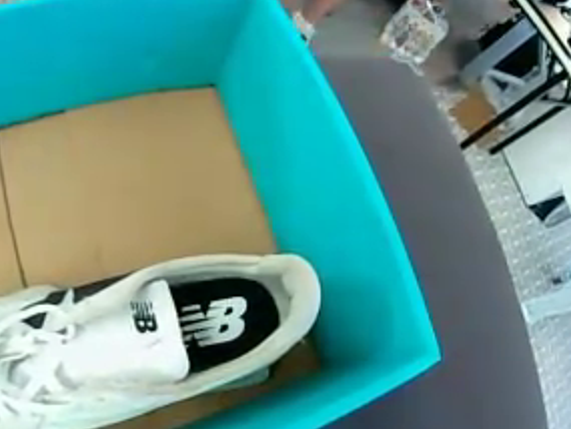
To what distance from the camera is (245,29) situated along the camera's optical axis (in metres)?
0.329

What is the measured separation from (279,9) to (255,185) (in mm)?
158

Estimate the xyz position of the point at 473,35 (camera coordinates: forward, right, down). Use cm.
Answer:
(244.4, 125.1, -124.7)

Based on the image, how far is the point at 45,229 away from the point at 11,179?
0.057 meters

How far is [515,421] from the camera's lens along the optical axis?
41.9 centimetres

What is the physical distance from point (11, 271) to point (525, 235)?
6.903ft

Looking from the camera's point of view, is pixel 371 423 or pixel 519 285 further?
pixel 519 285

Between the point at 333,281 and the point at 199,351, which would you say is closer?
the point at 199,351

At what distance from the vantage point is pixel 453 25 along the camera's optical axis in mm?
2373

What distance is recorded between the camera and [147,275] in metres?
0.215

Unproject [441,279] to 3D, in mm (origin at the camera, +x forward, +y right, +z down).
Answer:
(438, 172, 64)

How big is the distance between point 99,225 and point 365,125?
0.313 meters

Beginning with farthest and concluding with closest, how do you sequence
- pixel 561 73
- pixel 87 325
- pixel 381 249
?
pixel 561 73, pixel 381 249, pixel 87 325

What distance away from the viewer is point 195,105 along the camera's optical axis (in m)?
0.388

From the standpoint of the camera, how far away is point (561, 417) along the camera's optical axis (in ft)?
5.148

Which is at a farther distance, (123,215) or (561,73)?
(561,73)

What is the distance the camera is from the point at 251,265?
0.821 feet

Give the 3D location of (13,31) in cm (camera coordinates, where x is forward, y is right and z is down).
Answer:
(22.5, -17.5, -13.7)

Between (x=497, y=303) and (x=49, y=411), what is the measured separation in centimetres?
48.5

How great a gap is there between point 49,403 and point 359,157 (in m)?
0.228

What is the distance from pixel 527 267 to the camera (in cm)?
176.9

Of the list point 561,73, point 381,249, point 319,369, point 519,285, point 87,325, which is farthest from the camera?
point 519,285

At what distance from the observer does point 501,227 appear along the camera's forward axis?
1.774 m
